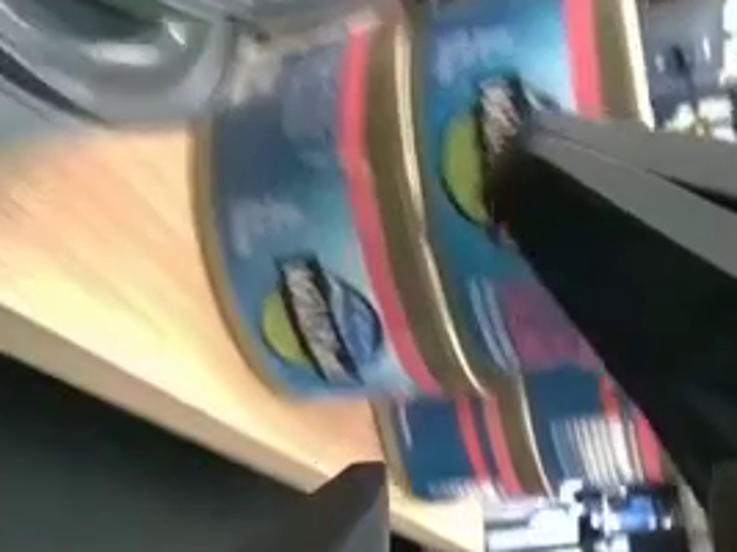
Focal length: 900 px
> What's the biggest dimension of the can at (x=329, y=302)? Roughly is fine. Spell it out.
seven centimetres
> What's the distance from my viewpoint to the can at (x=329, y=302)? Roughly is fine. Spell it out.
seventeen centimetres
